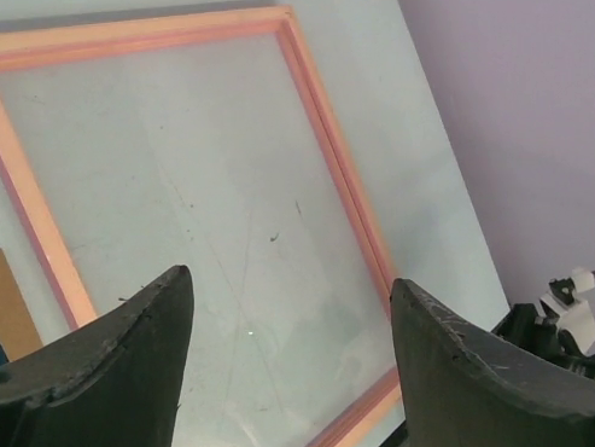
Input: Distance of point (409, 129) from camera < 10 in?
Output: no
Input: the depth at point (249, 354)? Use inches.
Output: about 18.6 in
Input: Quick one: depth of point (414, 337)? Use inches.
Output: about 4.6 in
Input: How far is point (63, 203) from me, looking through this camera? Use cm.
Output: about 39.2 cm
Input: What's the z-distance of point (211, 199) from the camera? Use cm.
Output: about 47.6 cm
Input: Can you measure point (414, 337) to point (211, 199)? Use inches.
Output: about 14.9 in
